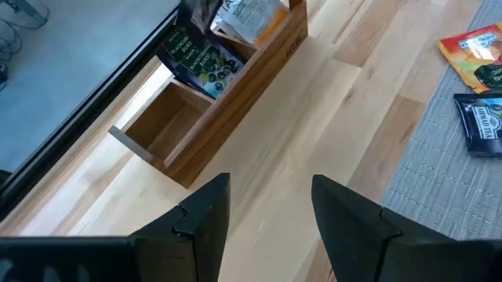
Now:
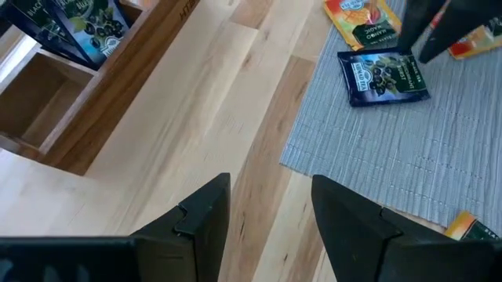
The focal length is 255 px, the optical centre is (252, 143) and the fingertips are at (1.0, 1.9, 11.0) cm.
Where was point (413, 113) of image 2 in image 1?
out of view
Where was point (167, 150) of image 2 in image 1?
[263, 176]
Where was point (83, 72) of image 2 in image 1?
[203, 100]
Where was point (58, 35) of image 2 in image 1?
[188, 69]
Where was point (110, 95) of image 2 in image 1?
[221, 121]
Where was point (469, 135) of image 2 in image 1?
out of view
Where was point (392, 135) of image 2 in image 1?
out of view
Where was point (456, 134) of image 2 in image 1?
out of view
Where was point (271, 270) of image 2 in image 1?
out of view
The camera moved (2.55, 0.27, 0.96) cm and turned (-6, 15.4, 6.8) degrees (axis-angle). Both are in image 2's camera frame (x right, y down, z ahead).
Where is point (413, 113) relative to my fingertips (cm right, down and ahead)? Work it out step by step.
Match in image 1: out of view, so can't triangulate
Estimated depth ≈ 24.1 cm
Right of the camera = (x - centre x) · depth / focal length = (413 - 252) · 24.1 / 255 = 15.2 cm
Down from the camera = (y - centre y) · depth / focal length = (113 - 143) · 24.1 / 255 = -2.8 cm
From the fingertips = (right, down, depth) - fingertips = (15.2, -2.8, 24.1) - (1.0, 1.9, 11.0) = (14.2, -4.7, 13.1) cm
Between the fingers? no
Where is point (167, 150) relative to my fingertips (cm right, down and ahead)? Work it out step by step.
Match in image 1: (263, 176)
Lens distortion: small
With the camera's turn undone = (263, 176) rotated by (6, -15.4, -6.8) degrees = (196, 152)
Shift in x = 196 - 167 = 29 px
Pixels from centre = 196 - 252 = -56 px
Depth = (focal length · move right - pixels from centre · move ahead) / shift = (255 · 2.55 - (-56) · 0.96) / 29 = (650.25 - (-53.76)) / 29 = 704.01 / 29 = 24.3 cm
Right of the camera = (x - centre x) · depth / focal length = (167 - 252) · 24.3 / 255 = -8.1 cm
Down from the camera = (y - centre y) · depth / focal length = (150 - 143) · 24.3 / 255 = 0.7 cm
From the fingertips = (right, down, depth) - fingertips = (-8.1, 0.7, 24.3) - (1.0, 1.9, 11.0) = (-9.1, -1.2, 13.3) cm
Between the fingers? no
